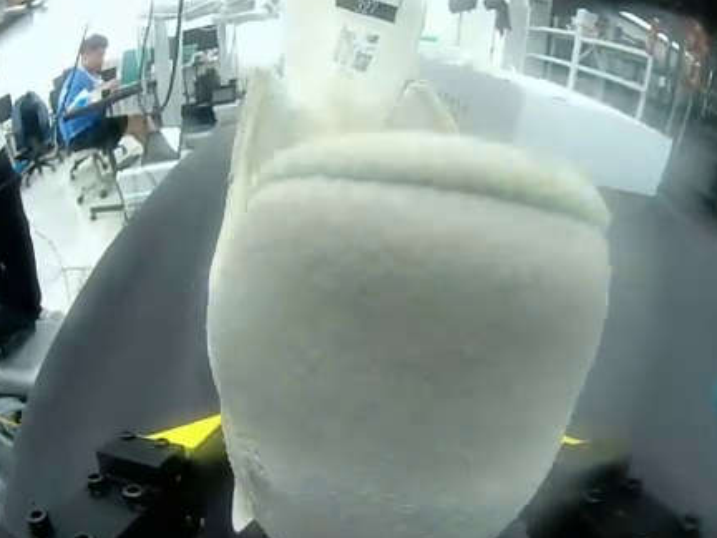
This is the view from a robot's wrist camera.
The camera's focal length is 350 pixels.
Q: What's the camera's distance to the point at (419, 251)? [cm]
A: Approximately 4 cm.
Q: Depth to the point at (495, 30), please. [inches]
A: Approximately 138 in.
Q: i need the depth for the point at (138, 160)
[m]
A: Approximately 1.66 m.
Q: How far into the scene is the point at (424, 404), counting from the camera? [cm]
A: Approximately 5 cm.
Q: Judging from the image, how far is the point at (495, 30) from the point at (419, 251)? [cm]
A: Approximately 495 cm.
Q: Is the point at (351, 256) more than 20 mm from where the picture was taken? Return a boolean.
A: True
